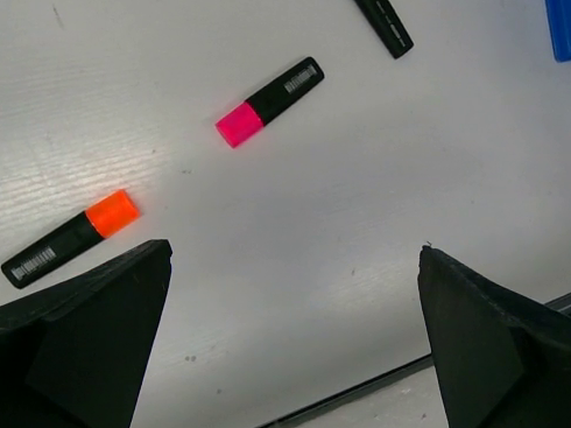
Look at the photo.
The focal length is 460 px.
Going by depth from the camera, is pixel x=239, y=36 the nearer one relative to pixel x=528, y=69?
a: No
b: Yes
Answer:
b
Which one is less deep in the scene, pixel x=69, y=290 or pixel x=507, y=207?
a: pixel x=69, y=290
b: pixel x=507, y=207
Answer:
a
Can you tell if pixel x=288, y=231 is more than 30 inches away from the camera?
a: Yes
b: No
Answer:
b
i need the depth for pixel x=216, y=358
a: 16.1 inches
b: 8.5 inches
Answer:
a
What depth would a depth sensor at the camera report for pixel x=221, y=250?
a: 15.8 inches
b: 22.9 inches
c: 10.9 inches
Answer:
a
